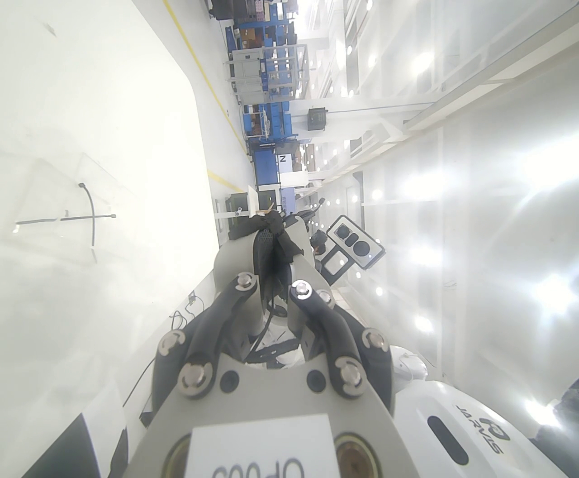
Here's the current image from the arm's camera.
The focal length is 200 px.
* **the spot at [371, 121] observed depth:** 5.5m.
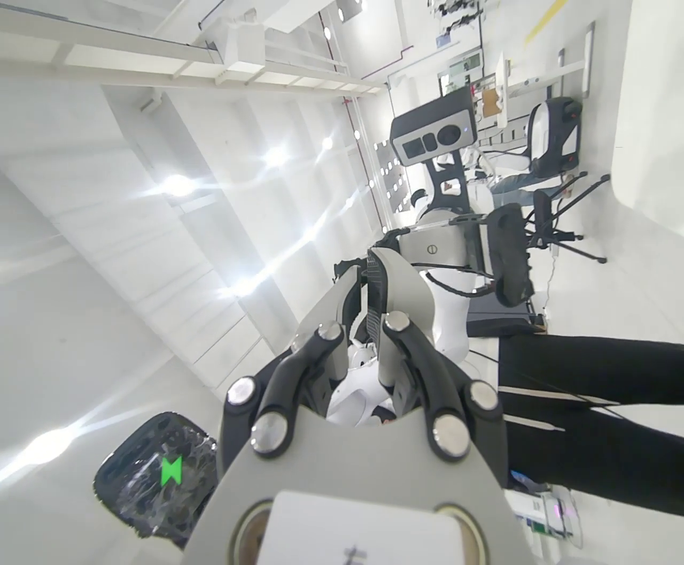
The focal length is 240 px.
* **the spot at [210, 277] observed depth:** 4.3m.
